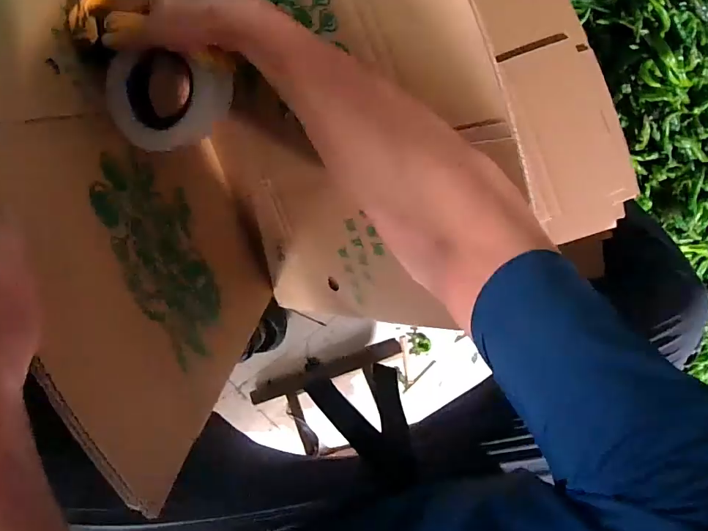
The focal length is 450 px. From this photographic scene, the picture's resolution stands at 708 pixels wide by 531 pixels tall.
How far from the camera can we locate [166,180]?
0.411 metres

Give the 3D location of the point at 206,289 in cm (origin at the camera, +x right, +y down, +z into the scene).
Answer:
(-14.8, 2.4, 43.7)

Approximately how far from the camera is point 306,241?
52.0 cm

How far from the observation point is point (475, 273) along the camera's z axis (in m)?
0.273

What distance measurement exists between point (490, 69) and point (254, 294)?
15.53 inches

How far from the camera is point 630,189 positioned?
43.3 cm

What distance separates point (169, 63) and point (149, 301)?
22.8 centimetres

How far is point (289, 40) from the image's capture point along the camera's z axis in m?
0.279

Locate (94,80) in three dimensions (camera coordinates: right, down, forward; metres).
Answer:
(-0.230, -0.167, 0.330)

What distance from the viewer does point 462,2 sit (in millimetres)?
267

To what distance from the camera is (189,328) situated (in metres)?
0.386

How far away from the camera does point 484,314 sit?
0.251 metres

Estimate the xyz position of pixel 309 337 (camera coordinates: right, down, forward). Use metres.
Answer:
(-0.074, 0.122, 0.754)

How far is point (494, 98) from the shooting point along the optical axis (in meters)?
0.291
